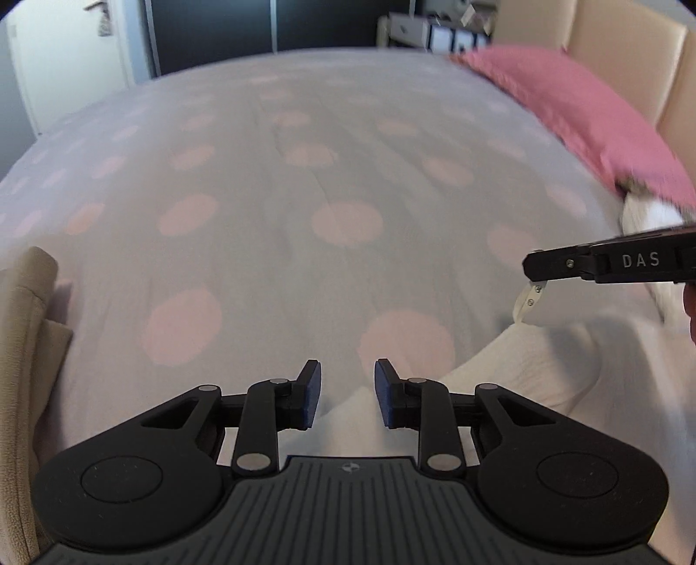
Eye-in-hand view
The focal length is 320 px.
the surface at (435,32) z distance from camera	1090 millimeters
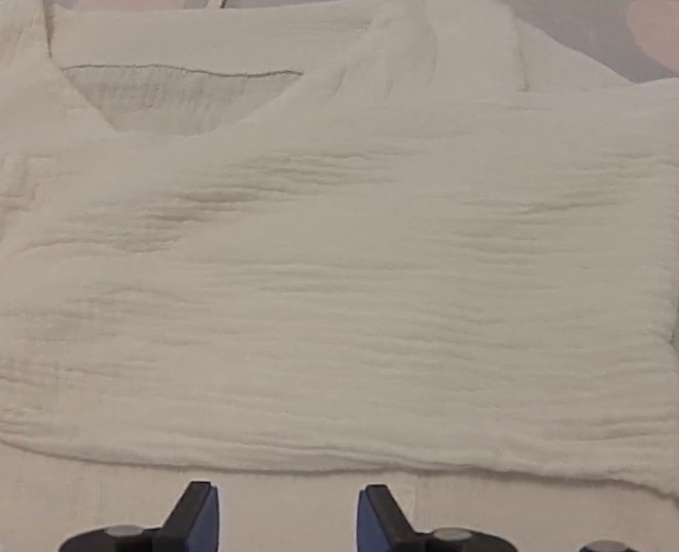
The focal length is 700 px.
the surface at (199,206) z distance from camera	300 millimeters
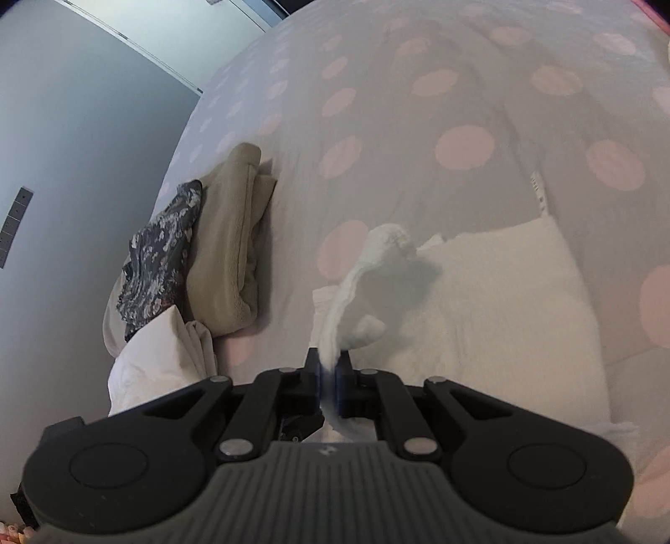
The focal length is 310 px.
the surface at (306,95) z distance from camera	542 millimeters
